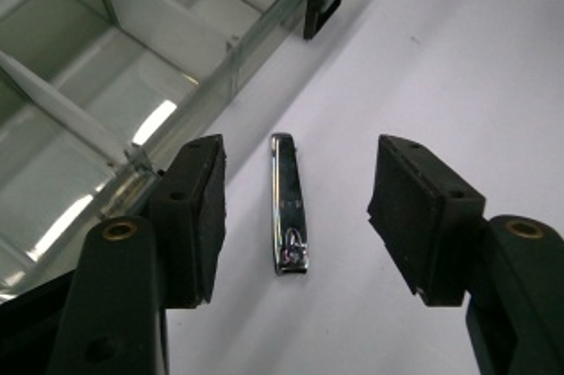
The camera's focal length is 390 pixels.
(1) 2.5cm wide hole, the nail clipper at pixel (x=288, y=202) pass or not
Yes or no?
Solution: yes
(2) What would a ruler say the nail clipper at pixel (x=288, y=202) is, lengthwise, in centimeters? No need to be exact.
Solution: Around 6cm, longest side.
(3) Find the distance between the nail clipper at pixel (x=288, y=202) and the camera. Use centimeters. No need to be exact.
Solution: Its depth is about 15cm.
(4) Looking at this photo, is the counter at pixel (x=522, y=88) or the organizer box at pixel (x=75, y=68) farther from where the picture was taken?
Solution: The counter, it's more distant.
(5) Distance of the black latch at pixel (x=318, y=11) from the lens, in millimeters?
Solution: Estimated at 161mm.
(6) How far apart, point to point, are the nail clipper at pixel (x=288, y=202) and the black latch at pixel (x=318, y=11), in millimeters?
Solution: I'd say 81mm.
